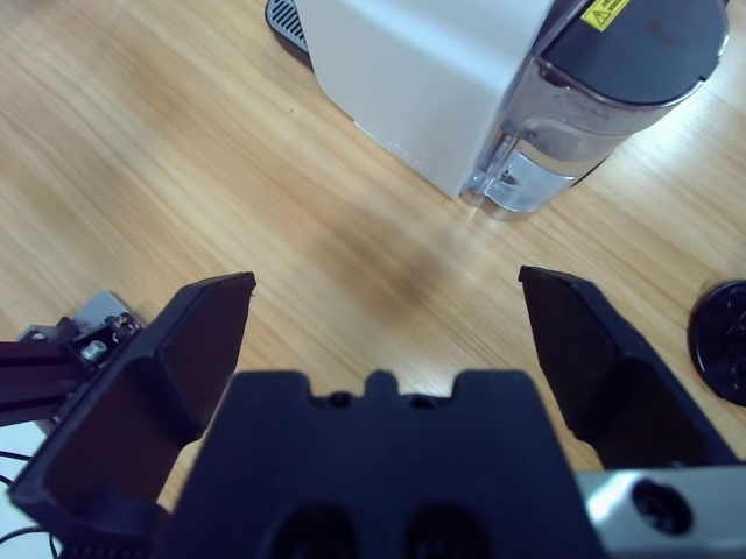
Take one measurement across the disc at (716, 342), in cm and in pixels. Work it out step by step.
Physical size ~ 9.5 cm
Endpoints: (716, 285), (716, 394)
Size in the image = 394 - 285 = 109 px
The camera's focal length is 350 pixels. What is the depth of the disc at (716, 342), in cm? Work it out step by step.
Distance from the camera = focal length * physical size / size in the image = 350 * 9.5 / 109 = 30.5 cm
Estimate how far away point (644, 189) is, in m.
0.32
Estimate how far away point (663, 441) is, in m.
0.07
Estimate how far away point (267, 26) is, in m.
0.36
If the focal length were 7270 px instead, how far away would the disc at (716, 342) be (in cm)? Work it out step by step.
Distance from the camera = focal length * physical size / size in the image = 7270 * 9.5 / 109 = 633.6 cm
